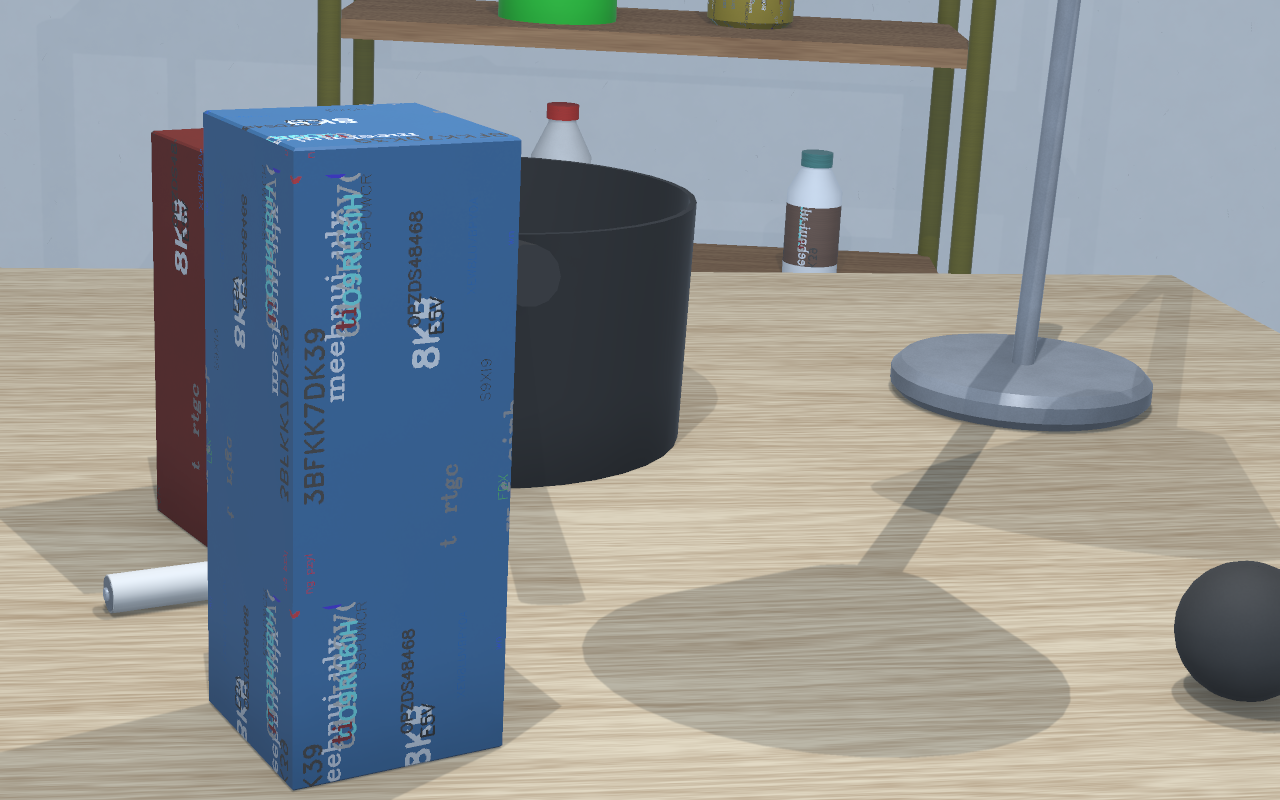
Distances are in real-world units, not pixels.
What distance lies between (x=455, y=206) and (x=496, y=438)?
2.96 inches

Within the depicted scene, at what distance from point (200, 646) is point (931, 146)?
1.474 meters

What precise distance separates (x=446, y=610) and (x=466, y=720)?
0.130 feet

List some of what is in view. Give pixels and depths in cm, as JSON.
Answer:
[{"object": "box", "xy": [358, 432], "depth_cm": 62.4}, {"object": "ball", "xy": [1232, 630], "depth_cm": 72.1}]

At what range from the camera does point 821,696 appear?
28.83 inches

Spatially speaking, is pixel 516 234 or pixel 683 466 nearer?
pixel 516 234

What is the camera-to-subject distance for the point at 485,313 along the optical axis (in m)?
0.636

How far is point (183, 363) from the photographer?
2.754 feet

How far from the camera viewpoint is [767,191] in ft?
11.373

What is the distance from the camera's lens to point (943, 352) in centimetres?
112.9

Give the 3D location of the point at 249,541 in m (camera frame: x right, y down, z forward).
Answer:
(-0.121, 0.044, 0.654)

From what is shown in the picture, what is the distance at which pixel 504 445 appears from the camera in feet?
2.138

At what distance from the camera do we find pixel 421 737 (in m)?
0.664

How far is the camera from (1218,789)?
677 mm

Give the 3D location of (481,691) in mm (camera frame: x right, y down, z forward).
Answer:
(-50, 93, 671)

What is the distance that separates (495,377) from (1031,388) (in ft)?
1.601

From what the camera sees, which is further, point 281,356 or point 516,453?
point 516,453

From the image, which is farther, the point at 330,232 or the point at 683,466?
the point at 683,466
